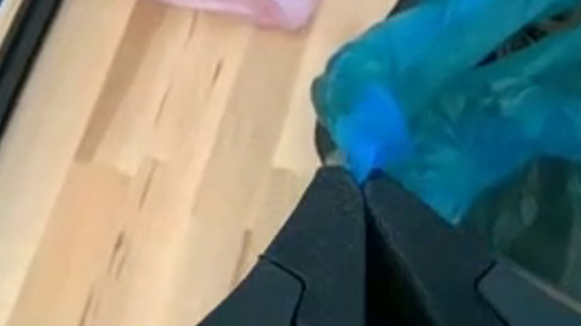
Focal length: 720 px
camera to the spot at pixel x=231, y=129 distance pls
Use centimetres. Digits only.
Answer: 50.1
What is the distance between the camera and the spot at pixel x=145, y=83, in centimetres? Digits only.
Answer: 50.9
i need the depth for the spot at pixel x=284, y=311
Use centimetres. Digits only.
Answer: 6.6
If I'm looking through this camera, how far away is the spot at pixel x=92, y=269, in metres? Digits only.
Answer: 0.477
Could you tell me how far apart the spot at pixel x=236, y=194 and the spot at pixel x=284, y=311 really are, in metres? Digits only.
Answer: 0.427
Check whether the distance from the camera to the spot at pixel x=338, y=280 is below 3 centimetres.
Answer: no
